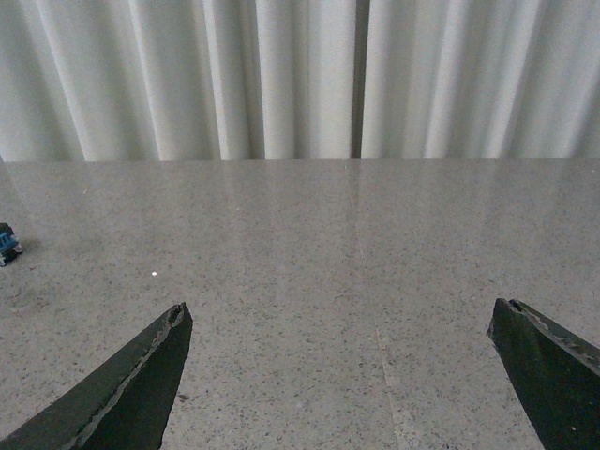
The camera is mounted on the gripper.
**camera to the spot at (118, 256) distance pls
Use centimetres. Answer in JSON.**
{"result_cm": 40.9}

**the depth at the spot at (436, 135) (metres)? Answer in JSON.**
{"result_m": 0.658}

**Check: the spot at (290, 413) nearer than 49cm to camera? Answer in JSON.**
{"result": true}

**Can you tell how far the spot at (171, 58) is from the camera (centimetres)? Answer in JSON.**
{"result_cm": 61.7}

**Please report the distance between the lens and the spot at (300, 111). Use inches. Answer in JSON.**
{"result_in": 26.6}

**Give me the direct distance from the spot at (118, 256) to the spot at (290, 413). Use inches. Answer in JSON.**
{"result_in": 10.6}

